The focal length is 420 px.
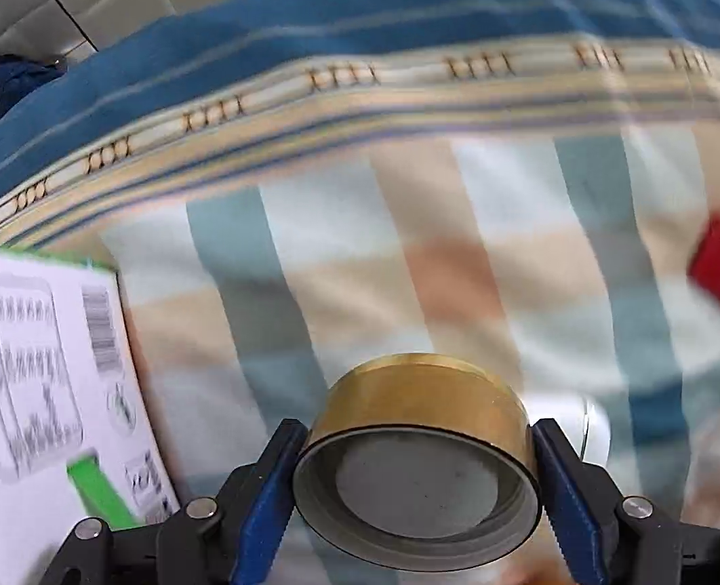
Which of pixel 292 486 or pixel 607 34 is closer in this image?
pixel 292 486

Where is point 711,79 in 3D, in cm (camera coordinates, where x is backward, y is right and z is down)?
(-13.0, 16.7, -11.1)

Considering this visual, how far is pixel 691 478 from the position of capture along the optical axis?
0.143 meters

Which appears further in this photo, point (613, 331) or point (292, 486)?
point (613, 331)

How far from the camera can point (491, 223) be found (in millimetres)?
151

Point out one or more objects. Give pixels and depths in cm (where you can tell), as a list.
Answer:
- gold tape roll (420, 451): 9.4 cm
- white printed cardboard box (7, 396)

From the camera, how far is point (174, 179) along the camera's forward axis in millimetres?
157

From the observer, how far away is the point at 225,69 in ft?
0.504

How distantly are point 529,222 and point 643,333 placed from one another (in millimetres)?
71

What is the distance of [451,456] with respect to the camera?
0.093m

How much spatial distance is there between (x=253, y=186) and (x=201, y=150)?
0.098ft

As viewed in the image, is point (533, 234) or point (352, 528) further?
point (533, 234)

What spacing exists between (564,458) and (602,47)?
170mm

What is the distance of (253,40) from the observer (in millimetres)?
152

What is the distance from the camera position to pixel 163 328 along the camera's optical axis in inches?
6.13

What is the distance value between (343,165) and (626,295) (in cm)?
12.6

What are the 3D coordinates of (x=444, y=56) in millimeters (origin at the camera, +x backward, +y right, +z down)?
(-147, 31, -96)

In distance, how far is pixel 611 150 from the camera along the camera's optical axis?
0.475ft
